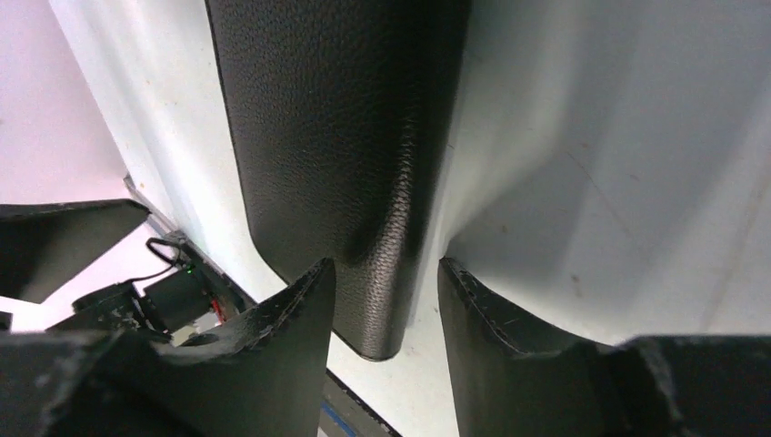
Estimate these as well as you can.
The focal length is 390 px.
Relative to the TCP, is the leather near 338,68 off to the right?
Answer:
no
How much distance separates the camera from the leather near 338,68? Answer in centimeters. Round it.
Answer:
approximately 12 cm
